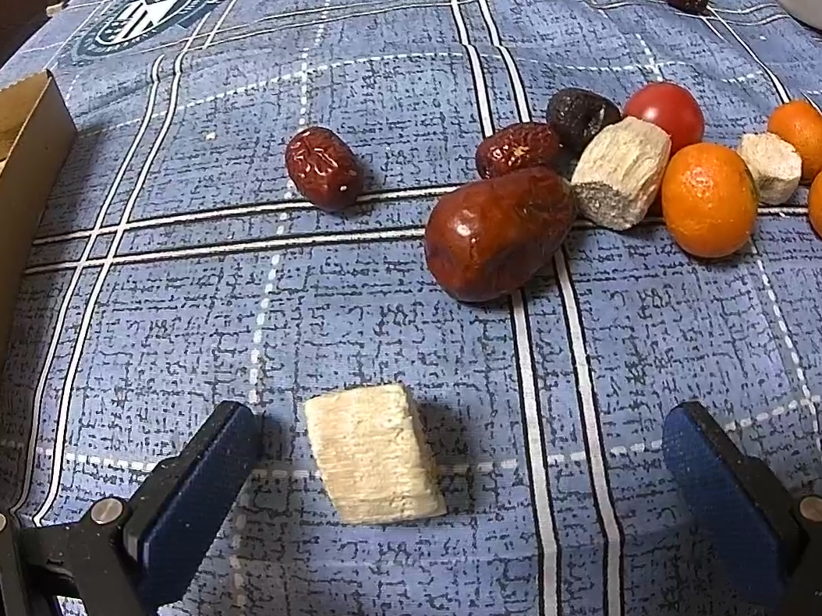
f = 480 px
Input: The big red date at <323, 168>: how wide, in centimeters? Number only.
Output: 2.1
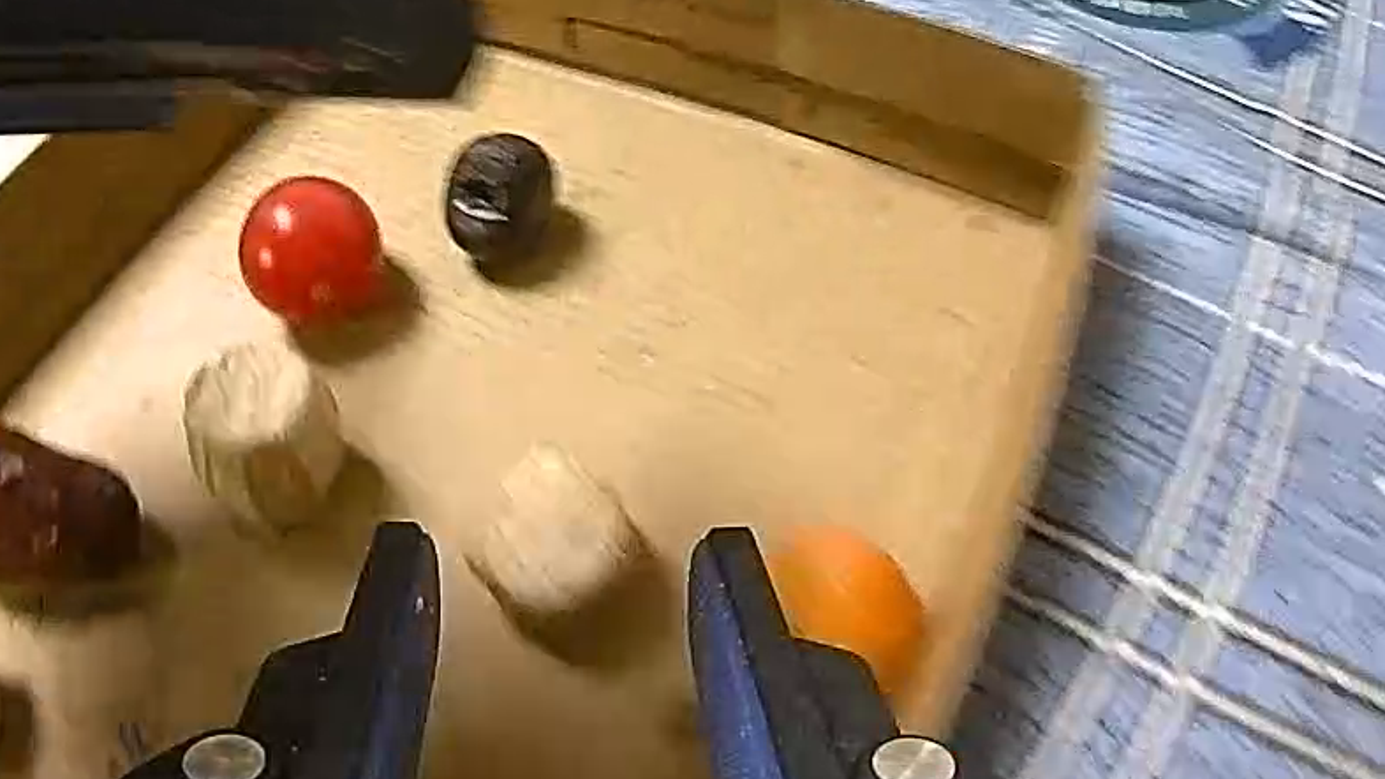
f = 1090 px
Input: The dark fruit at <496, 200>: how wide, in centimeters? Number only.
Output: 2.3
